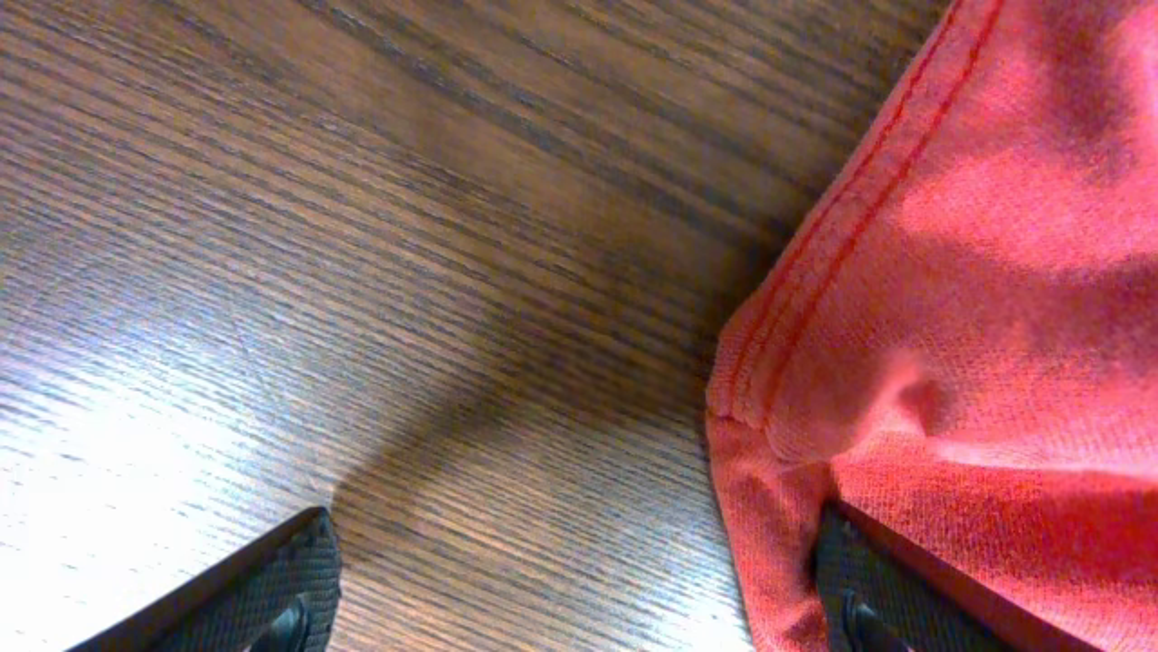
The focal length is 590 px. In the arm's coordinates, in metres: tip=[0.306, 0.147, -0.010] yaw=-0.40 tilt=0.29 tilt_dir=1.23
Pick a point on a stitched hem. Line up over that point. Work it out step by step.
Stitched hem: pixel (825, 236)
Where the gripper would land: (574, 521)
Offset right in the picture ≈ 0.037 m
Offset up in the picture ≈ 0.048 m
Picture right, in the arm's axes = (cos(yaw), sin(yaw)) = (cos(-0.40), sin(-0.40)) = (0.921, -0.389)
Picture up, in the arm's axes = (-sin(yaw), cos(yaw)) = (0.389, 0.921)
Move = offset right × picture right + offset up × picture up = 0.037 × (0.921, -0.389) + 0.048 × (0.389, 0.921) = (0.053, 0.030) m
New position = tip + move = (0.306, 0.147) + (0.053, 0.030) = (0.359, 0.177) m
Length of the move = √(0.053² + 0.030²) = 0.061 m
Lined up before moving (within 0.02 m)? 0.061 ≥ 0.02, so no
